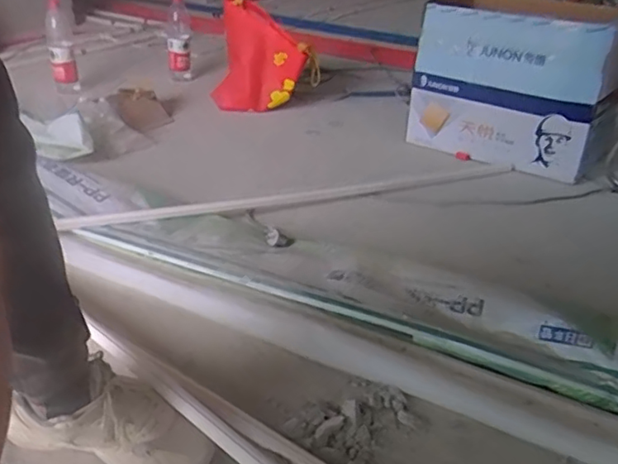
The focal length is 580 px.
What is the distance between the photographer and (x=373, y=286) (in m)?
1.039

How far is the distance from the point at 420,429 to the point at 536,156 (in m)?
1.085

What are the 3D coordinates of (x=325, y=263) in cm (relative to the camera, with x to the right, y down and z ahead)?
(3.1, 6.1, 113.7)

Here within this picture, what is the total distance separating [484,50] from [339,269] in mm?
898

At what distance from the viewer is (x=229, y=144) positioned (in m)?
2.069

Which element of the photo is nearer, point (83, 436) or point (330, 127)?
point (83, 436)

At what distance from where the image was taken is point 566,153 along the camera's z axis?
1.594 m

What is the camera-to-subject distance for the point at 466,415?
0.844 metres

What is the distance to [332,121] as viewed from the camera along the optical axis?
205.8 cm

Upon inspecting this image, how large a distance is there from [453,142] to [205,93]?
971 mm

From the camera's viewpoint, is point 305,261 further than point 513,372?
Yes

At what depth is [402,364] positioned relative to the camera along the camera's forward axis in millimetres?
908

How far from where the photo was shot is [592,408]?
2.745 feet

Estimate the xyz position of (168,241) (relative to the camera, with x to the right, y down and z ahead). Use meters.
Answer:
(-0.281, 0.018, 1.169)

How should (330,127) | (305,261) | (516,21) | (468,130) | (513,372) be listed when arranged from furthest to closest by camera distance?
(330,127)
(468,130)
(516,21)
(305,261)
(513,372)

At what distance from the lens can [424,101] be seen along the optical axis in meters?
1.802

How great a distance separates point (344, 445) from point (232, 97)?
155.8 cm

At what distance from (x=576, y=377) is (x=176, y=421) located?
582mm

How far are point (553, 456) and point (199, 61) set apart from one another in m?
2.378

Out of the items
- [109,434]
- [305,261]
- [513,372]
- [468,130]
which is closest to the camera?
[109,434]

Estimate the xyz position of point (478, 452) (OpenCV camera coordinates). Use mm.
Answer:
(231, 301, 789)

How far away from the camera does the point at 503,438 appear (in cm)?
81.1

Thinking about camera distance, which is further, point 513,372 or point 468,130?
point 468,130
